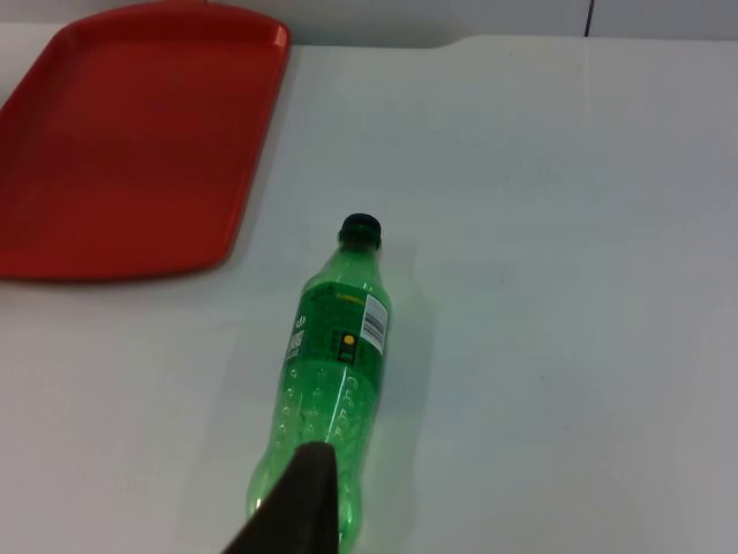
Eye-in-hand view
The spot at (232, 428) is 0 mm above the table.
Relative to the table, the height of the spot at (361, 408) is 40 mm.
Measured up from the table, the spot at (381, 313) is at 45 mm.
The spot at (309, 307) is 57 mm above the table.
